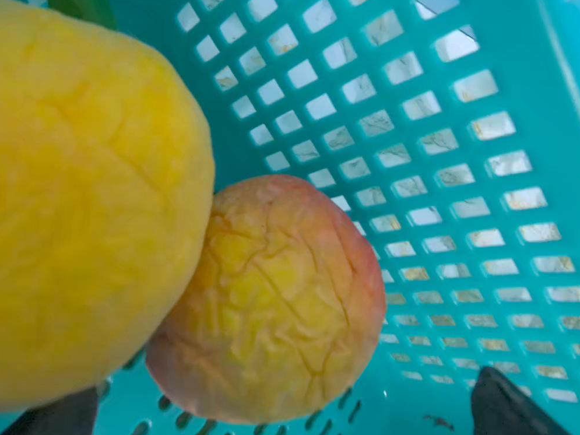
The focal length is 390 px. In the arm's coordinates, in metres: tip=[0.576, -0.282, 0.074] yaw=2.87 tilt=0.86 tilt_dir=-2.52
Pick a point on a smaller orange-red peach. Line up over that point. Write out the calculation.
Smaller orange-red peach: at (269, 305)
Where the gripper would land: (277, 387)
Error right in the picture ≈ -0.008 m
Error up in the picture ≈ 0.020 m
Picture right, in the arm's axes = (cos(yaw), sin(yaw)) = (cos(2.87), sin(2.87)) = (-0.963, 0.268)
Picture up, in the arm's axes = (-sin(yaw), cos(yaw)) = (-0.268, -0.963)
Move = error right × picture right + error up × picture up = -0.008 × (-0.963, 0.268) + 0.020 × (-0.268, -0.963) = (0.002, -0.021) m
Target = tip + move = (0.576, -0.282) + (0.002, -0.021) = (0.578, -0.303) m
Distance to move = √(0.002² + (-0.021)²) = 0.021 m
Lined up to begin with (within 0.02 m)? 0.021 ≥ 0.02, so no
